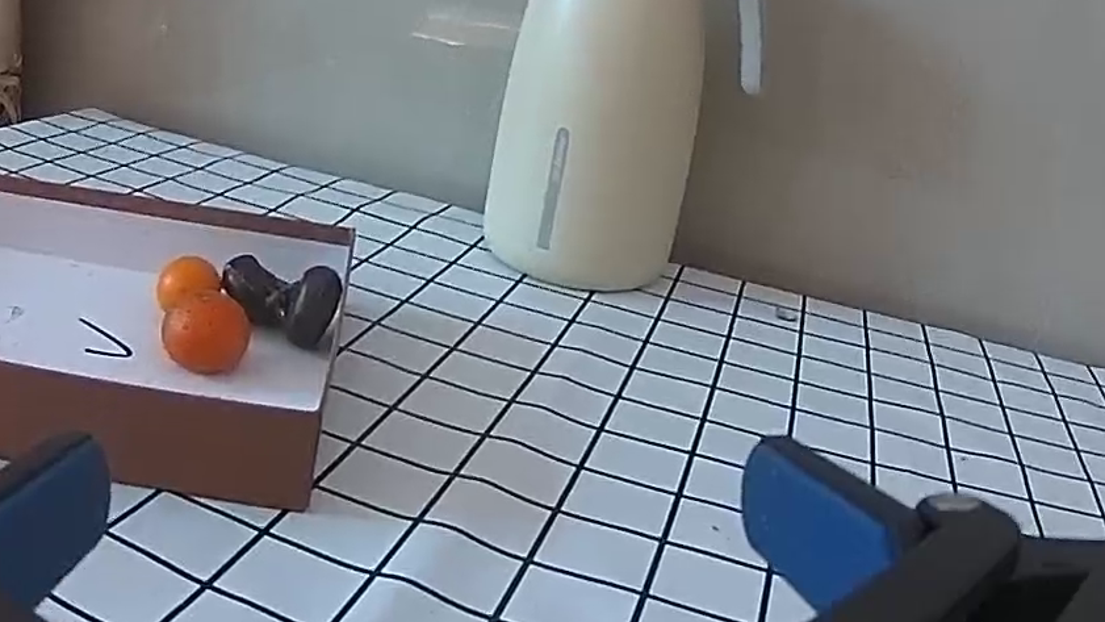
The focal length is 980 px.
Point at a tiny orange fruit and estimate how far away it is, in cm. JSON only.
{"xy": [208, 329], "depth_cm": 46.1}
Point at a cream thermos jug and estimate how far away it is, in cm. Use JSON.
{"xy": [602, 92], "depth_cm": 61.7}
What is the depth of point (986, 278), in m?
0.667
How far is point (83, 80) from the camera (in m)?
0.946
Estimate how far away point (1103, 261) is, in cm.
62.7
